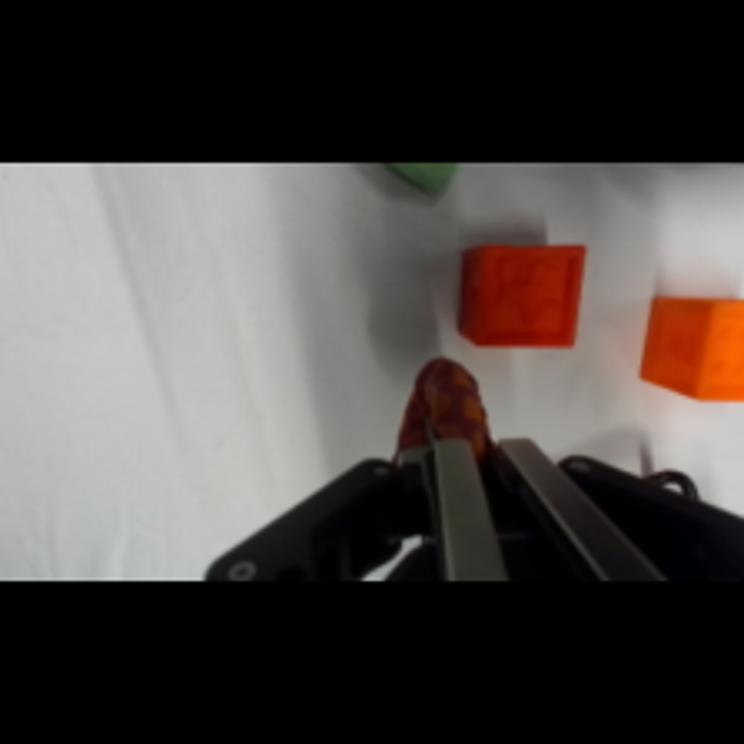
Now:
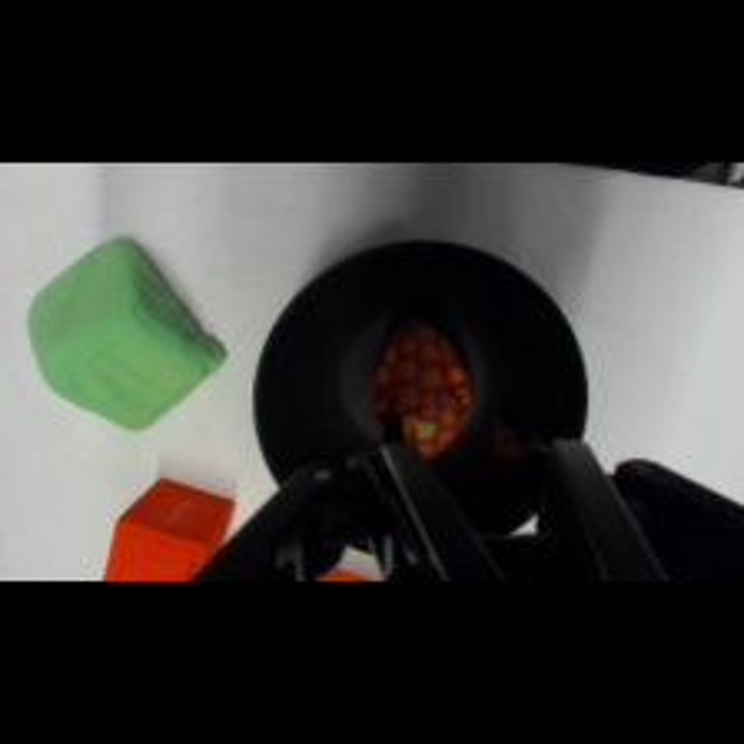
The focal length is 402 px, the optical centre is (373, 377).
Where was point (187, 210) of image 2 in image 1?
out of view
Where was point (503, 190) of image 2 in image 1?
out of view
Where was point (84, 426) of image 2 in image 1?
[373, 217]
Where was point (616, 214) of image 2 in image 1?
out of view
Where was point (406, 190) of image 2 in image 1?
out of view
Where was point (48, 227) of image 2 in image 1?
out of view
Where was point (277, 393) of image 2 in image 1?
out of view
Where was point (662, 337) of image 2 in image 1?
out of view
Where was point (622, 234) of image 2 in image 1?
out of view
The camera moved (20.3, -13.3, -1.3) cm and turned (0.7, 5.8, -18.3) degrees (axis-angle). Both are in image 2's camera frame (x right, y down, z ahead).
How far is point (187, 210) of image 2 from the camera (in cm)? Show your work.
Same point in image 1: out of view, so can't triangulate
Depth by eye ≈ 24.3 cm
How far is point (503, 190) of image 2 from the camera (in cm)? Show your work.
Same point in image 1: out of view, so can't triangulate
Depth by eye ≈ 24.0 cm
